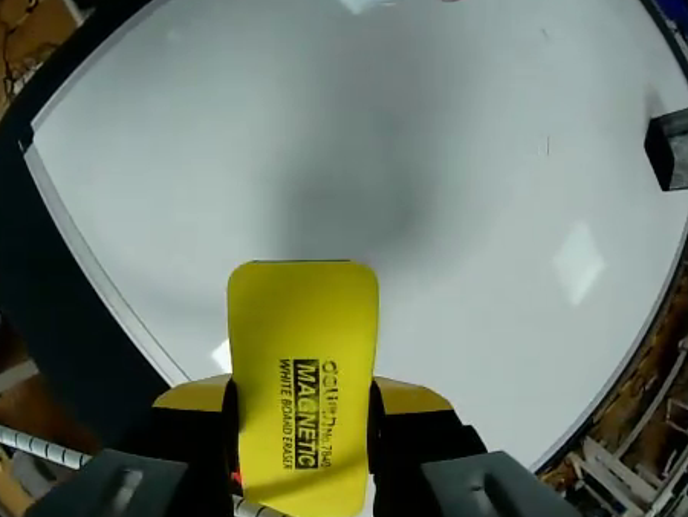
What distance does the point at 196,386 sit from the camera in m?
0.087

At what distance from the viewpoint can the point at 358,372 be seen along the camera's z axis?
95 mm

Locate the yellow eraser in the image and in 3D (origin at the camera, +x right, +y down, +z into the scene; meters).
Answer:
[303, 326], at (-0.012, 0.020, 0.094)

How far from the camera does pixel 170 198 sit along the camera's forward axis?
0.625 feet

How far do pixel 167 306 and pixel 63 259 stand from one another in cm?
10.4

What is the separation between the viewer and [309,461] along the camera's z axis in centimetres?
9.2

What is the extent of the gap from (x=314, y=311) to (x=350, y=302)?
0.037ft

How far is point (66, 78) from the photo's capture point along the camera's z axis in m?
0.169

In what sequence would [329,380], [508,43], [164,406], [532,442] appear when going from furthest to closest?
[532,442]
[508,43]
[329,380]
[164,406]

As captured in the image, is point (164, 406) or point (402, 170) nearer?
point (164, 406)

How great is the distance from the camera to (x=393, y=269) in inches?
8.30

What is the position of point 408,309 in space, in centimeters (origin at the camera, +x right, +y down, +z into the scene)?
(4.4, 3.5, 21.4)

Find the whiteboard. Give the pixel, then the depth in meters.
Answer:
(309, 126), 0.198 meters

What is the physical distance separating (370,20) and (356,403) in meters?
0.247

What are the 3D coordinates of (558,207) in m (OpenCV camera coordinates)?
(0.181, -0.039, 0.224)

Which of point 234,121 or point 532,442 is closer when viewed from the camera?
point 234,121

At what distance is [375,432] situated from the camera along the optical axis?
85mm

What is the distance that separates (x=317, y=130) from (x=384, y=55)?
0.260 ft

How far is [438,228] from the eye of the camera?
0.697ft
